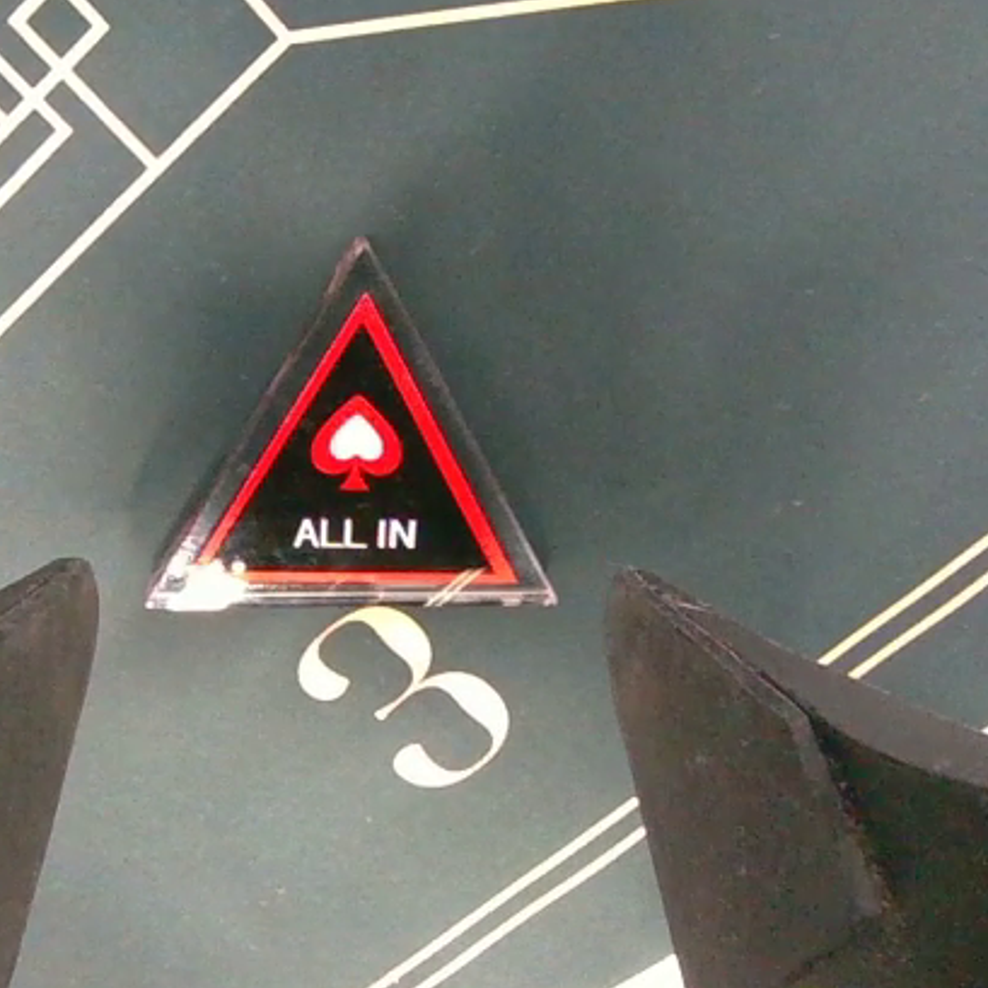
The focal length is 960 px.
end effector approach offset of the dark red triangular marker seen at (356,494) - 1.6 cm
